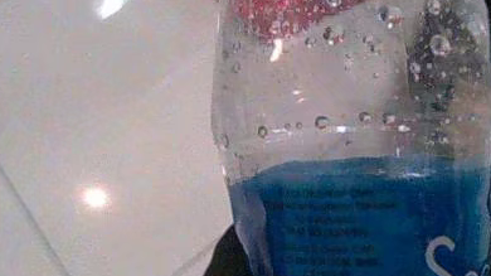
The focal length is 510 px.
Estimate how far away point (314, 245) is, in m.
0.067
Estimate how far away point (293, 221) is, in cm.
6.7
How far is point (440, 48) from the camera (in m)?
0.072
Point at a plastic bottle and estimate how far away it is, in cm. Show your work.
Pixel: (361, 246)
Opposite edges: (234, 214), (489, 214)
Span in the image = 489 - 234 = 255 px
Real span ≈ 3.6 cm
Distance from the camera = focal length * real span / span in the image = 510 * 3.6 / 255 = 7.2 cm
